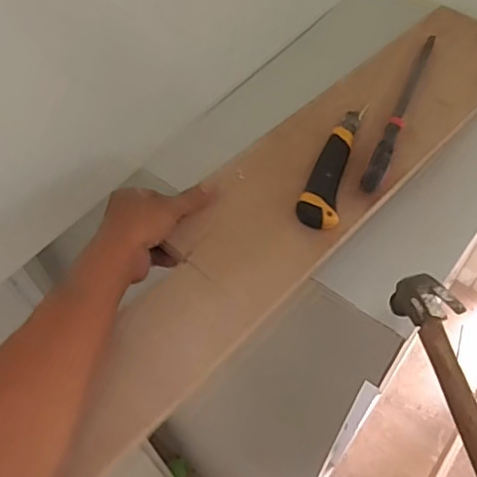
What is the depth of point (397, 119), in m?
0.629
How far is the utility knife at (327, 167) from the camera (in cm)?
58.2
